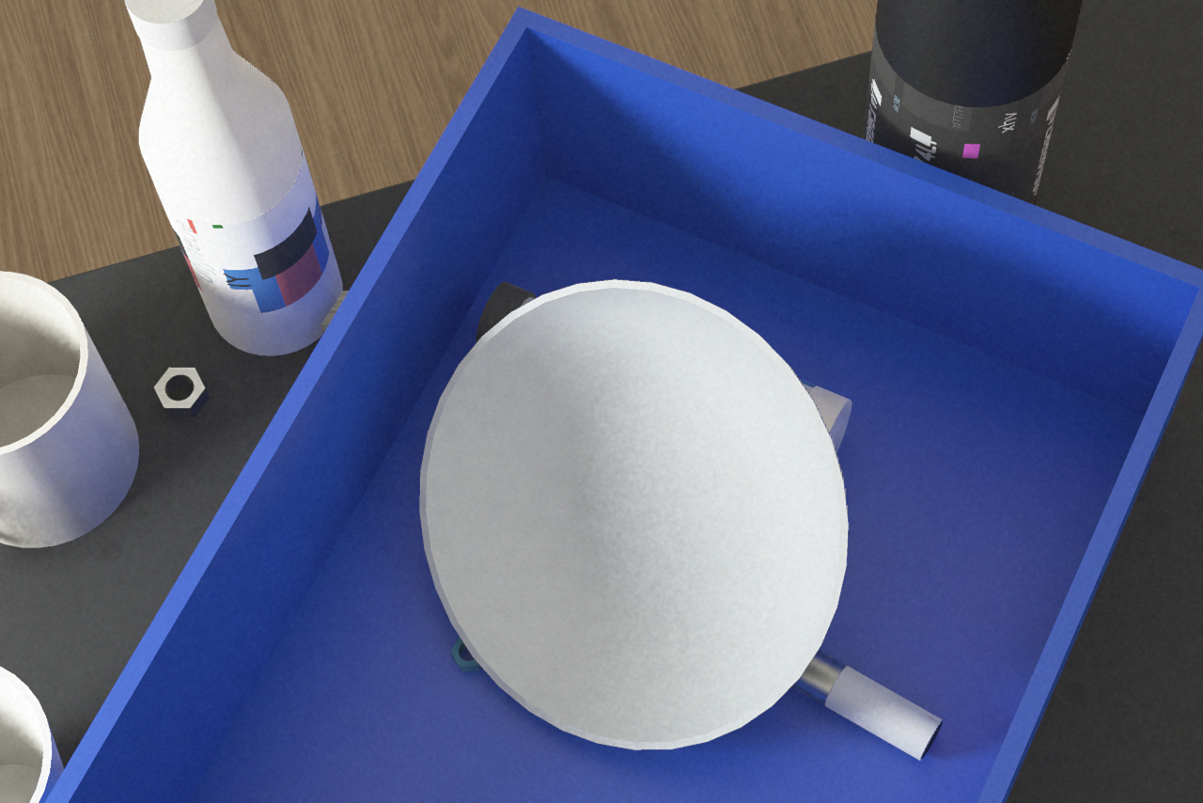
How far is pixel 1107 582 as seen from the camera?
3.217ft

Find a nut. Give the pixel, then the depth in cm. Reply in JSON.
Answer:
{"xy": [176, 381], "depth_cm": 103.4}

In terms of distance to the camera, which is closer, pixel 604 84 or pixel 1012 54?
pixel 1012 54

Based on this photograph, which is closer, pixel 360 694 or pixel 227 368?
pixel 360 694

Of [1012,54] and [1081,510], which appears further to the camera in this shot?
[1081,510]

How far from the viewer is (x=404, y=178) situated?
204.9cm

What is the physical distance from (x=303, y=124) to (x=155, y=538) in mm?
1111

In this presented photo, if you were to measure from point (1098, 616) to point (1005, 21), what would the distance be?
0.842 ft

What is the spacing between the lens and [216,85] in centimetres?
88.2

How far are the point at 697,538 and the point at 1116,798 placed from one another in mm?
193

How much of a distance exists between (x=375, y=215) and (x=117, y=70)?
1.11 meters

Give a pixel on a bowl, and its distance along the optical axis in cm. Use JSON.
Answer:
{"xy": [633, 514], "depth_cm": 97.0}

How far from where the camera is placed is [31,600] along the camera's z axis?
999 mm

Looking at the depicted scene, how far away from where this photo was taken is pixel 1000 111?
909 mm

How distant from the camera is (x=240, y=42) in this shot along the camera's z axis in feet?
6.94

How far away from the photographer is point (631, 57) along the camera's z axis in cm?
95.8

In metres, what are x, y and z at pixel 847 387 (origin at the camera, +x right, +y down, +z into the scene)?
(0.105, -0.006, 1.020)

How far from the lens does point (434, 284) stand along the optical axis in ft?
3.24

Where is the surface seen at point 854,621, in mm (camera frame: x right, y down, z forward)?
(103, 90, 975)
